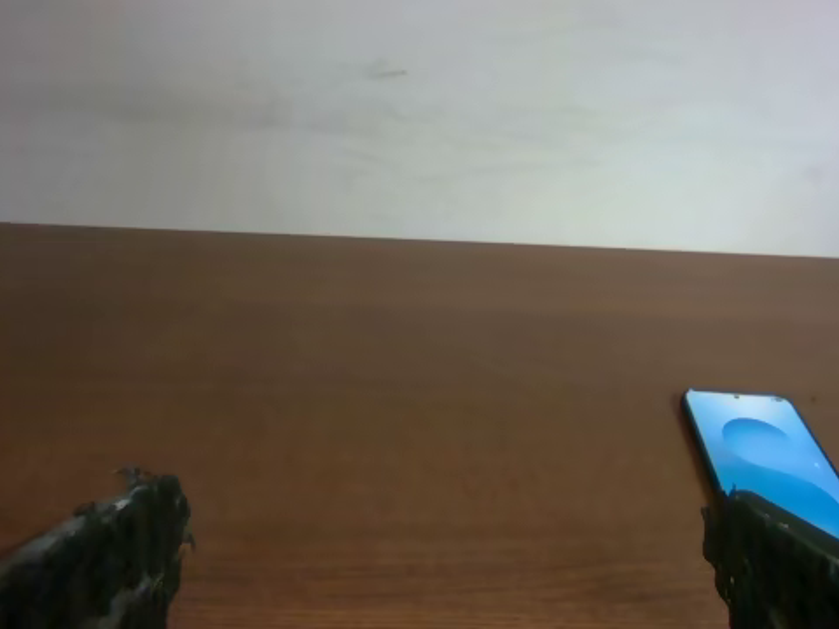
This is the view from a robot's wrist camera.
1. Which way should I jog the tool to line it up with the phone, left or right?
Right
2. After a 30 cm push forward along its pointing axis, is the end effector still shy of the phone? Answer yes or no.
No
